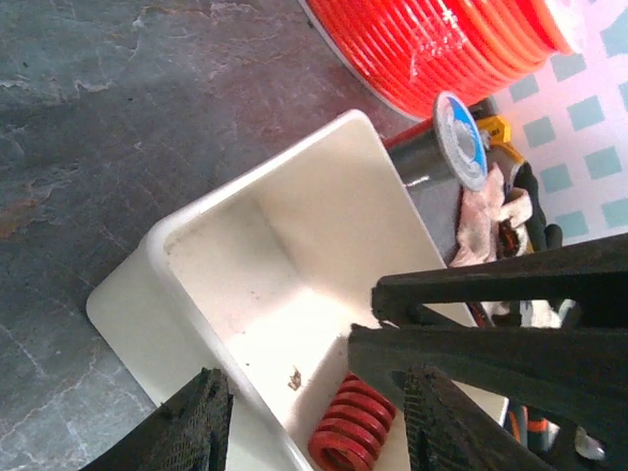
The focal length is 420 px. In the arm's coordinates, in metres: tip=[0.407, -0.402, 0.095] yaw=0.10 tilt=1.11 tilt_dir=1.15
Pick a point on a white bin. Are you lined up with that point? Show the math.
White bin: at (203, 230)
Going straight down, the gripper lands at: (169, 426)
Gap right in the image ≈ 0.000 m
Gap up in the image ≈ 0.075 m
Image right, in the arm's axes = (cos(yaw), sin(yaw)) = (cos(0.10), sin(0.10)) = (0.995, 0.100)
Image up, in the arm's axes = (-sin(yaw), cos(yaw)) = (-0.100, 0.995)
Move = gap right × image right + gap up × image up = 0.000 × (0.995, 0.100) + 0.075 × (-0.100, 0.995) = (-0.007, 0.075) m
New position = tip + move = (0.407, -0.402) + (-0.007, 0.075) = (0.400, -0.327) m
Length of the move = √((-0.007)² + 0.075²) = 0.075 m
Lined up (within 0.02 m)? 0.075 ≥ 0.02, so no
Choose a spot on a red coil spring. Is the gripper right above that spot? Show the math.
Red coil spring: at (352, 429)
Going straight down, the gripper lands at: (169, 426)
Gap right in the image ≈ 0.070 m
Gap up in the image ≈ 0.000 m
Image right, in the arm's axes = (cos(yaw), sin(yaw)) = (cos(0.10), sin(0.10)) = (0.995, 0.100)
Image up, in the arm's axes = (-sin(yaw), cos(yaw)) = (-0.100, 0.995)
Move = gap right × image right + gap up × image up = 0.070 × (0.995, 0.100) + 0.000 × (-0.100, 0.995) = (0.070, 0.007) m
New position = tip + move = (0.407, -0.402) + (0.070, 0.007) = (0.477, -0.395) m
Length of the move = √(0.070² + 0.007²) = 0.070 m
Lined up (within 0.02 m)? 0.070 ≥ 0.02, so no
